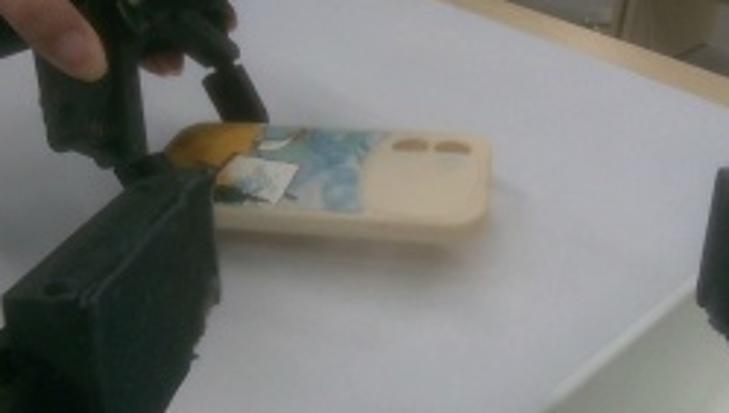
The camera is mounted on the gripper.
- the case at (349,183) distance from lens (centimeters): 30
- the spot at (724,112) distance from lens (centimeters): 41
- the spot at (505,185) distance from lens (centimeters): 35
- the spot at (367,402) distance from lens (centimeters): 24
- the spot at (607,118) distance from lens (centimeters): 41
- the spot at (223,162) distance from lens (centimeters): 32
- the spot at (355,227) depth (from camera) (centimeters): 29
